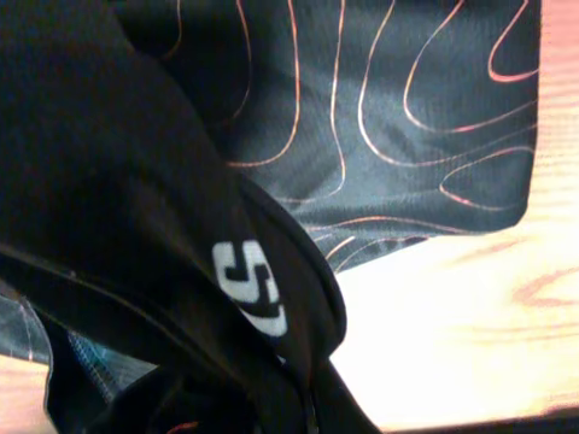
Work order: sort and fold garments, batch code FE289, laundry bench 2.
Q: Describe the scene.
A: Dark fabric with thin, wavy orange lines lies on a light wooden surface. A plain black piece with pale grey lettering crosses in front of it on the left. Bright light washes out part of the wood at the lower right.
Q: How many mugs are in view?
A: There are no mugs in view.
Q: Could you check if the spot at x=378, y=110 is closer to the camera than 30 cm?
A: Yes
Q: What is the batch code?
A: FE289
Q: Is point x=372, y=122 or is point x=256, y=53 the farther one from the camera?
A: Measured from the camera, the farther of point x=372, y=122 and point x=256, y=53 is point x=372, y=122.
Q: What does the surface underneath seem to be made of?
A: Light-coloured wood
